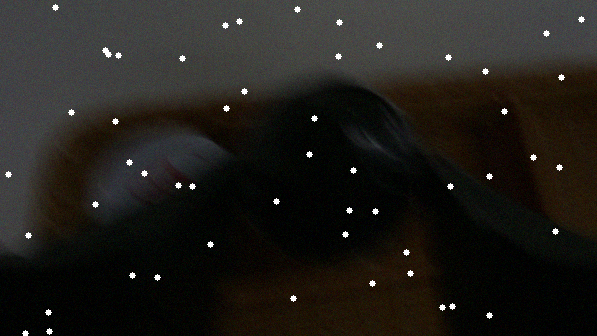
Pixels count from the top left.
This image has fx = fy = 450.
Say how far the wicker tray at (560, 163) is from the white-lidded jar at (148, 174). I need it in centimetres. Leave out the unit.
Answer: 27.6
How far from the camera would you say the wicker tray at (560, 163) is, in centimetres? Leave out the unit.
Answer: 32.4
